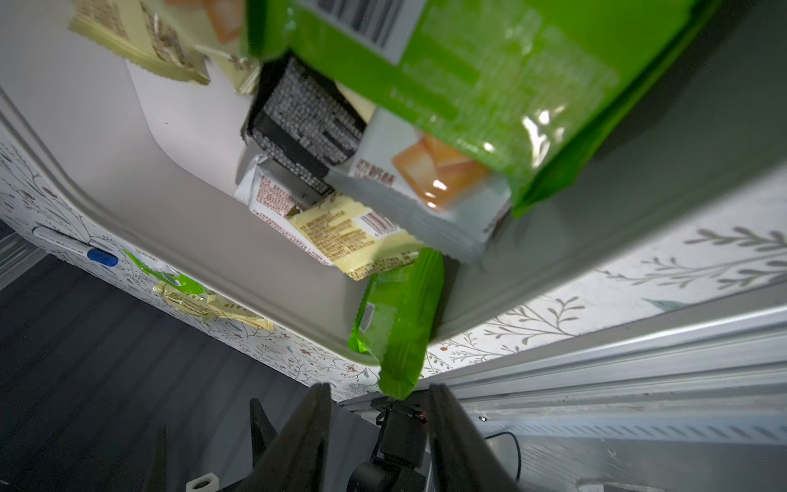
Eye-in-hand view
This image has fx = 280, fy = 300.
* **the green packet at (x=392, y=330) forward distance from tips along the gripper's axis (cm):** 2
* **Hand cam up/down from the gripper's centerline for the green packet at (x=392, y=330):** up
